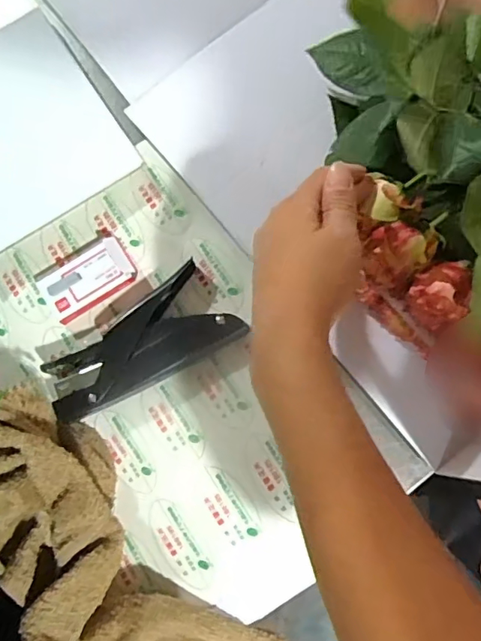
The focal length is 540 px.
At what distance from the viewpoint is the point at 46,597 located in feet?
1.152

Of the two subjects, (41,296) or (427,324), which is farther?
(41,296)

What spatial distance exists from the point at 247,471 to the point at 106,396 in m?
0.120

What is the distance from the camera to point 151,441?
1.344 feet

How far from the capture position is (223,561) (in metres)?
0.391

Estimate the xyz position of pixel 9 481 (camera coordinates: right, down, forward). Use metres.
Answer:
(-0.150, 0.105, 0.349)

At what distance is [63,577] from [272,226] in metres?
0.266

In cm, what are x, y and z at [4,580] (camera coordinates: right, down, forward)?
(-15.9, 17.5, 36.1)

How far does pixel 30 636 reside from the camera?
35.0 cm

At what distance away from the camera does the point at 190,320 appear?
0.409m

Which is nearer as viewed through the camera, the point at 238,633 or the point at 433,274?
the point at 433,274

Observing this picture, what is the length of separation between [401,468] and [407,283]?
0.507ft

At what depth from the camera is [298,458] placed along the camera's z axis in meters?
0.242

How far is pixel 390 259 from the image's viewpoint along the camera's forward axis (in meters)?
0.332

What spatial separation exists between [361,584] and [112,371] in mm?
260

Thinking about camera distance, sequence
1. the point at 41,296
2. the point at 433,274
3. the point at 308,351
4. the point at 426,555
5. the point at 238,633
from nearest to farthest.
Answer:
the point at 426,555
the point at 308,351
the point at 433,274
the point at 238,633
the point at 41,296

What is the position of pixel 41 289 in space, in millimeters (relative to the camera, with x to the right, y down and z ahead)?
(-158, -24, 431)

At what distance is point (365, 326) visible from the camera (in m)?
0.409

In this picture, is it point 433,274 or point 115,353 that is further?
point 115,353

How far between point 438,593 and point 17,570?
284mm

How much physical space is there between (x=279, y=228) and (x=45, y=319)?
234 millimetres

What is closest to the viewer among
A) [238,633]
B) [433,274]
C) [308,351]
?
[308,351]

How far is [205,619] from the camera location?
0.375 m
